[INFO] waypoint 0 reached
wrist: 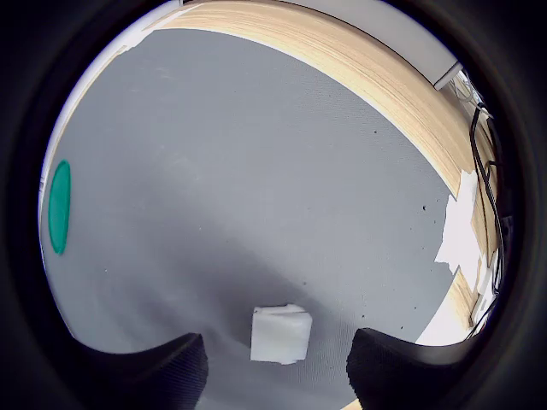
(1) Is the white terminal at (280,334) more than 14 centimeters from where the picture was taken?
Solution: no
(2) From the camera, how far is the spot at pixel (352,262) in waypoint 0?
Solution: 10.1 centimeters
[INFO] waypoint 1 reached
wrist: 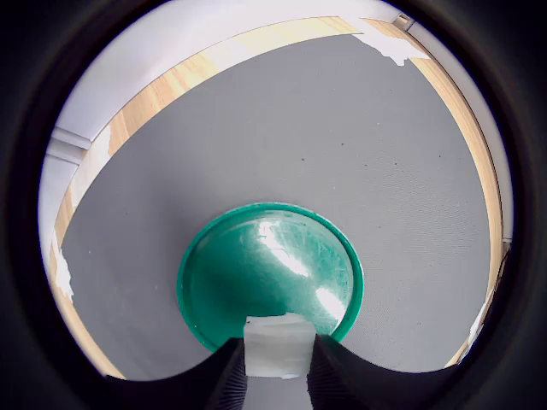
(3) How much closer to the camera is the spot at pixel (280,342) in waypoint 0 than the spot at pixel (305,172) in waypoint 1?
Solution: 2.2 centimeters
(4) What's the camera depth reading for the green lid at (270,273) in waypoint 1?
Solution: 10.3 centimeters
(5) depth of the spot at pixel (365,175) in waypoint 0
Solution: 10.6 centimeters
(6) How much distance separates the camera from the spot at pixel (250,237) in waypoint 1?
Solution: 10.3 centimeters
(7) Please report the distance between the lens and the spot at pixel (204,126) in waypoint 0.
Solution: 10.6 centimeters
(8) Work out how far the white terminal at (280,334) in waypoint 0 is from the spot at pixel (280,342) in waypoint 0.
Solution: 0.4 centimeters
